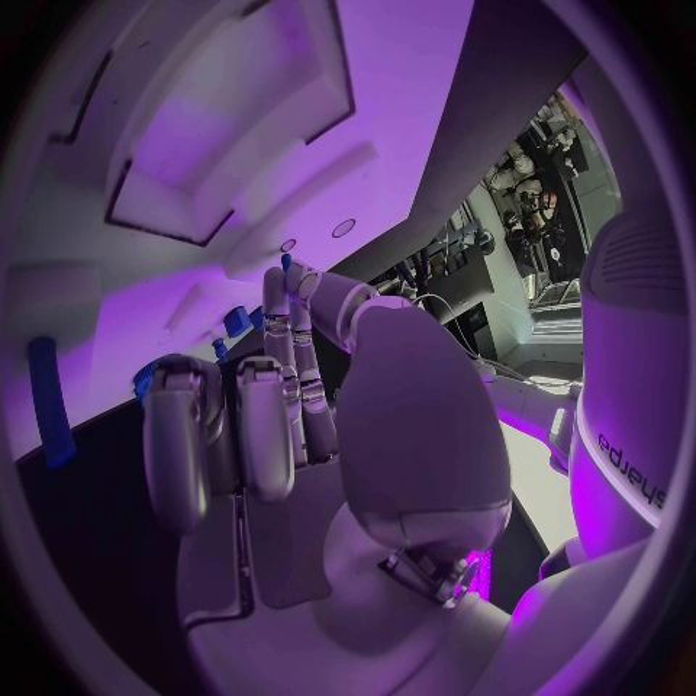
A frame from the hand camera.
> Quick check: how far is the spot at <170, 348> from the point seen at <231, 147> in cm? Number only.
18.9
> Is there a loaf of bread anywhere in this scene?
No, there is no bread to be seen.
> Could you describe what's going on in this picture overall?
A robotic hand with jointed fingers is reaching toward a pale panel that has holes and recesses in it, and a small blue piece is at its fingertips. Several other blue parts are nearby, and purple light washes over much of the scene. A cluttered area with equipment shows in the background on the right.
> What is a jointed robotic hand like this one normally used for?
It is normally used for grasping and handling objects, much as a human hand would.
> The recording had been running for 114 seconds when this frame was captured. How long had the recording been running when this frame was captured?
It had been running for 114 seconds.
